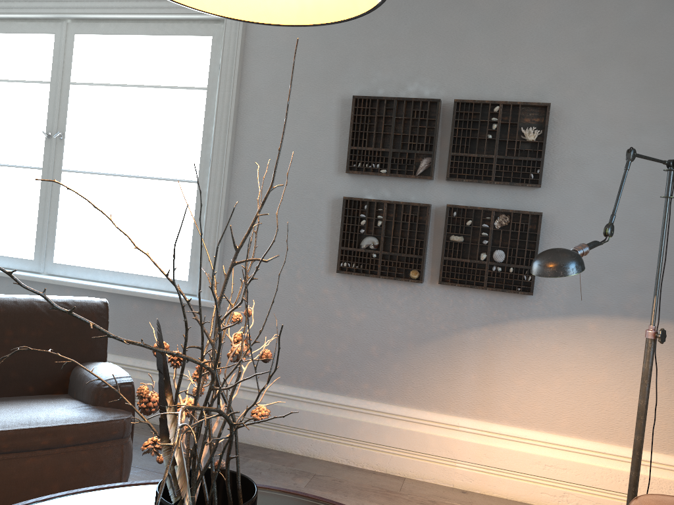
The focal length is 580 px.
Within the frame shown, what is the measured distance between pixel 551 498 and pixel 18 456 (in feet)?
7.82

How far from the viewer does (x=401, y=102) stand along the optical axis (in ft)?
10.2

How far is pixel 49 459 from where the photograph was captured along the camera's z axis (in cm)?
206

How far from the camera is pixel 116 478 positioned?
222cm

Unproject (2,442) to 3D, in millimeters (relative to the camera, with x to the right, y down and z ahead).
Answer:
(-1141, 662, 1989)

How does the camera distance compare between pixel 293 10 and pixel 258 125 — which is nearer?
pixel 293 10

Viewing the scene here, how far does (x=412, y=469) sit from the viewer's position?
10.0ft

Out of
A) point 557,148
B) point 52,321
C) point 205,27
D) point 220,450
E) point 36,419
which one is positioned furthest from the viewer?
point 205,27

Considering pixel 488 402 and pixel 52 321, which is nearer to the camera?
pixel 52 321

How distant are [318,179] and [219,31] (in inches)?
43.3

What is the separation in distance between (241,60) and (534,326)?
218 cm

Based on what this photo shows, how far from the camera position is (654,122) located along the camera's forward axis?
110 inches

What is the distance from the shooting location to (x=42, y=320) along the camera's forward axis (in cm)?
267

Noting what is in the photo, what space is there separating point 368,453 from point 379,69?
2.07 metres

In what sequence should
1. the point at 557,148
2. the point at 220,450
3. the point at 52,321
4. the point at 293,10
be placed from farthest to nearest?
the point at 220,450, the point at 557,148, the point at 52,321, the point at 293,10

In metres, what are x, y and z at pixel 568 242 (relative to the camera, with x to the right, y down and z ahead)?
(1.15, -0.03, 2.90)

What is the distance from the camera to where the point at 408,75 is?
3118mm

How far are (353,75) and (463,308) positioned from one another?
4.56ft

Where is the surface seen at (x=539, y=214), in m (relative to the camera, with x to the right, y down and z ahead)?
(0.99, -0.17, 2.86)

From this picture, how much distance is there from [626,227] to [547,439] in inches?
43.8

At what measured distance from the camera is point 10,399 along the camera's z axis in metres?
2.52

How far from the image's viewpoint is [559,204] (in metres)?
2.92
